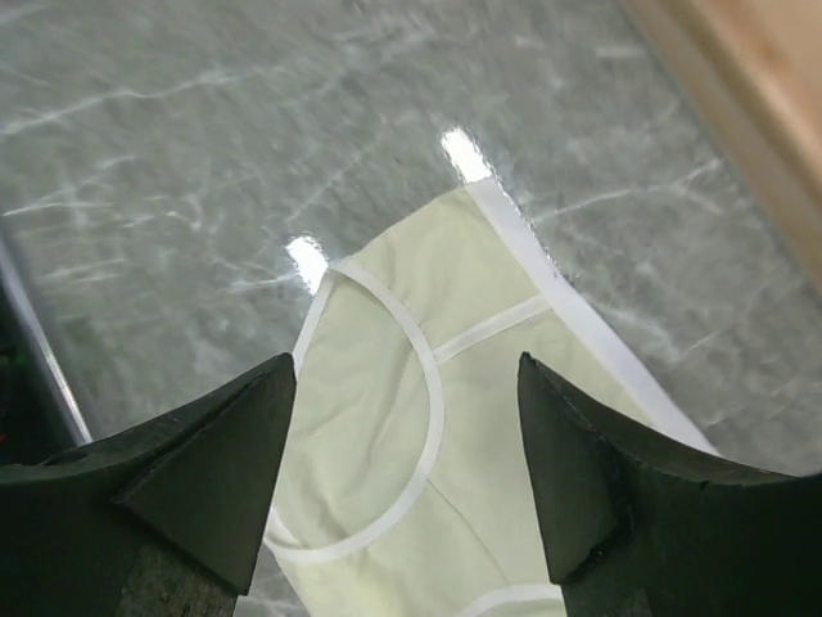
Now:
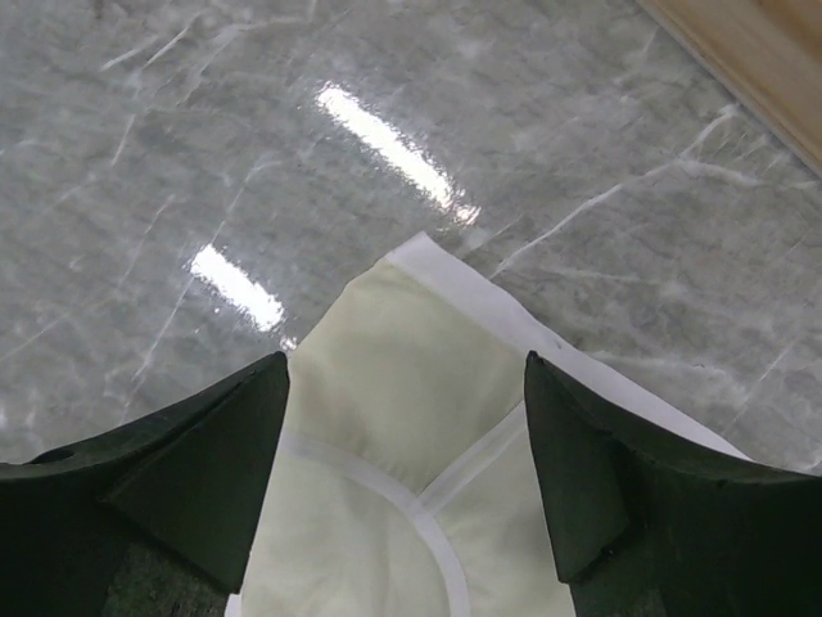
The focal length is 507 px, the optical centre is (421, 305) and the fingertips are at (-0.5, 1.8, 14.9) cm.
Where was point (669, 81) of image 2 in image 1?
[680, 134]
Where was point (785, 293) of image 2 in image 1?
[723, 294]
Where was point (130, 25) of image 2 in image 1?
[361, 19]
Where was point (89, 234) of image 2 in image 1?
[291, 129]
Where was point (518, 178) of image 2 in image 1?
[563, 167]
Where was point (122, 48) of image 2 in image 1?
[351, 30]
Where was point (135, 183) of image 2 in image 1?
[330, 108]
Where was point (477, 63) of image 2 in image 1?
[559, 92]
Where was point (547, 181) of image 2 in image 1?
[582, 175]
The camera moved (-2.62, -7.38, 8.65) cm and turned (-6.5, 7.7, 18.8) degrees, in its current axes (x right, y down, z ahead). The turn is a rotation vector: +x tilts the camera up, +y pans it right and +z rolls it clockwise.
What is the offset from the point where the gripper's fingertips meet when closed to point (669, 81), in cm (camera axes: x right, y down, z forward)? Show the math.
In image 1: (680, 134)
Lens distortion: small
With the camera's turn undone = (680, 134) rotated by (6.5, -7.7, -18.8) degrees = (535, 13)
Shift in x = 535 − 669 = -134 px
Pixels from centre = 535 − 421 = 114 px
Depth = (focal length × move right − pixels from centre × move ahead) / shift = (507 × (-2.62) − 114 × 8.65) / (-134) = (-1328.34 − 986.1) / (-134) = -2314.44 / (-134) = 17.3 cm
Right of the camera ≈ 8.6 cm
Down from the camera ≈ -7.8 cm
From the fingertips = (right, down, depth) − fingertips = (8.6, -7.8, 17.3) − (-0.5, 1.8, 14.9) = (9.1, -9.6, 2.4) cm
Between the fingers? no
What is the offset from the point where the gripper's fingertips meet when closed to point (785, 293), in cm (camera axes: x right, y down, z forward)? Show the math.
In image 1: (723, 294)
Lens distortion: small
With the camera's turn undone = (723, 294) rotated by (6.5, -7.7, -18.8) degrees = (615, 158)
Shift in x = 615 − 785 = -170 px
Pixels from centre = 615 − 421 = 194 px
Depth = (focal length × move right − pixels from centre × move ahead) / shift = (507 × (-2.62) − 194 × 8.65) / (-170) = (-1328.34 − 1678.1) / (-170) = -3006.44 / (-170) = 17.7 cm
Right of the camera ≈ 12.9 cm
Down from the camera ≈ -0.4 cm
From the fingertips = (right, down, depth) − fingertips = (12.9, -0.4, 17.7) − (-0.5, 1.8, 14.9) = (13.4, -2.2, 2.8) cm
Between the fingers? no
